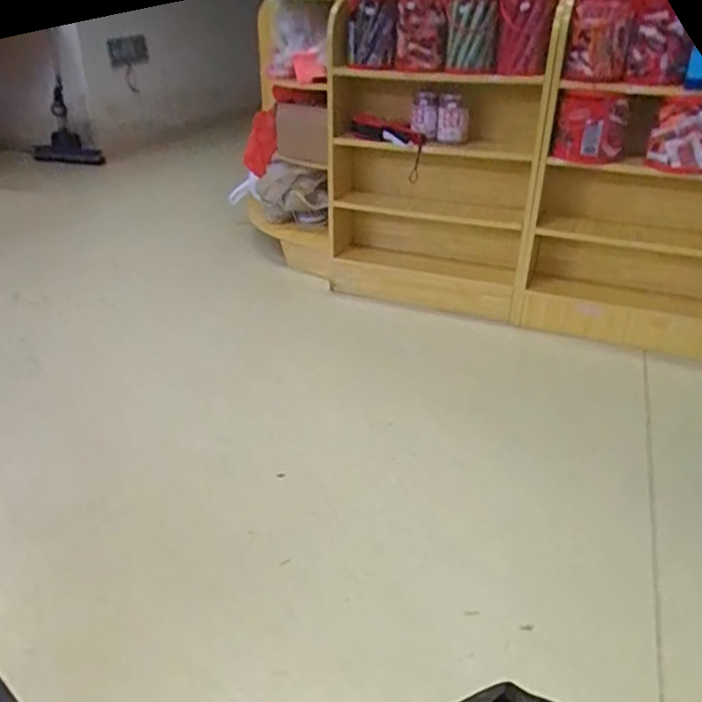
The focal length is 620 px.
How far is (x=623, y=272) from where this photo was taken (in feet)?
5.44

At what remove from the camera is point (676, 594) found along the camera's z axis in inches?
39.25

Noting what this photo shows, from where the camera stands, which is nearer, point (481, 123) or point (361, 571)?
point (361, 571)

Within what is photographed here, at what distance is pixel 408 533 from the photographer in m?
1.13

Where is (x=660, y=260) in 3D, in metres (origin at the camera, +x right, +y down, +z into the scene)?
(0.802, -0.235, 1.612)

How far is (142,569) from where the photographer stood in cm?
106.7

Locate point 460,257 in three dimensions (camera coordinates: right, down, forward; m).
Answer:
(0.322, -0.275, 1.820)

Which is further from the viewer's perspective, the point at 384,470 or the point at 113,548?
the point at 384,470

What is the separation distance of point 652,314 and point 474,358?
487 millimetres

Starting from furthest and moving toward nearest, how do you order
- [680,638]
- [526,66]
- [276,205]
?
[276,205] > [526,66] > [680,638]

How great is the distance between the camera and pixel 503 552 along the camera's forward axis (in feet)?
3.54

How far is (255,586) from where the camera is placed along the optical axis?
1007mm

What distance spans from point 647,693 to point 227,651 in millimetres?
586

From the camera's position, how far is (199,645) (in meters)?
0.92

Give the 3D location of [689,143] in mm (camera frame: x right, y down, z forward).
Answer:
(770, -473, 1414)

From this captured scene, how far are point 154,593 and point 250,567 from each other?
160 mm

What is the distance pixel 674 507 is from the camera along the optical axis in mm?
1145

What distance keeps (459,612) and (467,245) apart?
3.665 feet

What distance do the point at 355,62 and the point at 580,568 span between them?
54.27 inches

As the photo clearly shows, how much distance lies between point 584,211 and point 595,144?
0.613ft

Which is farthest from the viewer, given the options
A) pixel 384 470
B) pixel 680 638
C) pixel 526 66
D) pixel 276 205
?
pixel 276 205

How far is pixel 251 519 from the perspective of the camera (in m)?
1.14
